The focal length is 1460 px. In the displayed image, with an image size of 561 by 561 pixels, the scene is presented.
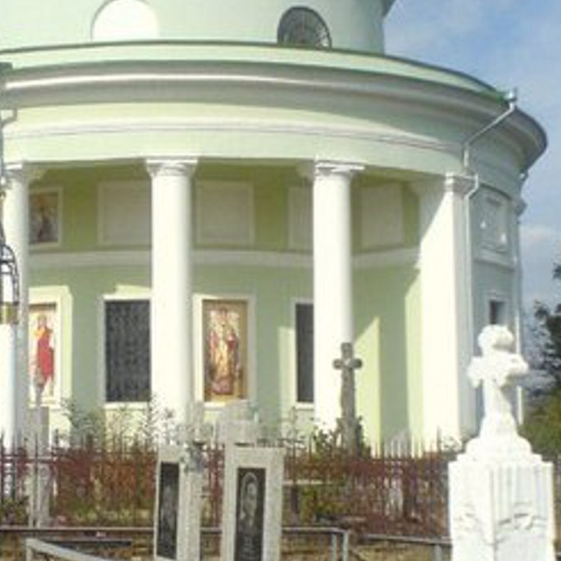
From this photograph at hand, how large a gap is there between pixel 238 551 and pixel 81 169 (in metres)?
14.9

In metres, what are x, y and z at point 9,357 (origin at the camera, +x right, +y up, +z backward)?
(-3.55, -1.02, -19.11)

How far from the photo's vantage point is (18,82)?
75.5ft

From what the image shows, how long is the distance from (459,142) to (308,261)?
10.9 feet

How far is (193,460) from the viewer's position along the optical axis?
38.5 feet

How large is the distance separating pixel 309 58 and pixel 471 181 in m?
3.98

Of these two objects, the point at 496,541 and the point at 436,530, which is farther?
the point at 436,530

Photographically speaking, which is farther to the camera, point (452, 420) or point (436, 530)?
point (452, 420)

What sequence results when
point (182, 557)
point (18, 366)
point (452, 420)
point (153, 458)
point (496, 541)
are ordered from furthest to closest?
point (452, 420), point (18, 366), point (153, 458), point (182, 557), point (496, 541)

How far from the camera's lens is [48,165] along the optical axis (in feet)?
76.6

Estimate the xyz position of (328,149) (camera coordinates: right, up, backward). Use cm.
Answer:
(78, 210, -2345)

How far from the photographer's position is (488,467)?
7749mm

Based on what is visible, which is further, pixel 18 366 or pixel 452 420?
pixel 452 420

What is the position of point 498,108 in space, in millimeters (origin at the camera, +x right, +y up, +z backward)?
(3776, 2984, -25474)

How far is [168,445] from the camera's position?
12.5 m

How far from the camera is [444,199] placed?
25095mm

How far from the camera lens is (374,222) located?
26.4 metres

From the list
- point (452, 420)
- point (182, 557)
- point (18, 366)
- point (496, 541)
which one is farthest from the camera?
point (452, 420)

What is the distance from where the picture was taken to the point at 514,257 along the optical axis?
28133 mm

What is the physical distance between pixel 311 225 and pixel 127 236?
3.22 meters

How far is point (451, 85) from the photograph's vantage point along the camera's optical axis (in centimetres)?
2454

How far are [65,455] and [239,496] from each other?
4981 millimetres

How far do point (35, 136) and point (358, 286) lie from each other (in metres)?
6.65
